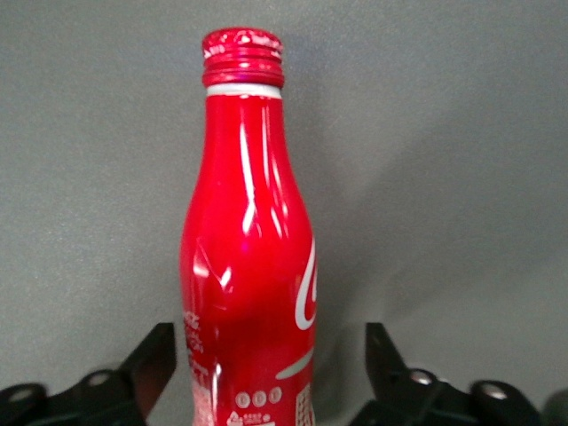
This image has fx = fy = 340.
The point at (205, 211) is 3.9 centimeters above the work surface.
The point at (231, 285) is 4.6 centimeters above the work surface.
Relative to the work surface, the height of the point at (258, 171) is 3.8 centimeters.
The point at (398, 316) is 0.0 centimeters above the work surface.
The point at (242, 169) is 3.9 centimeters above the work surface.
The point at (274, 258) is 4.4 centimeters above the work surface.
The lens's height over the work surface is 15.1 centimeters.
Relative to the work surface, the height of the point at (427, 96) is 0.0 centimeters.
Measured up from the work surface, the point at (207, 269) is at 4.4 centimeters.
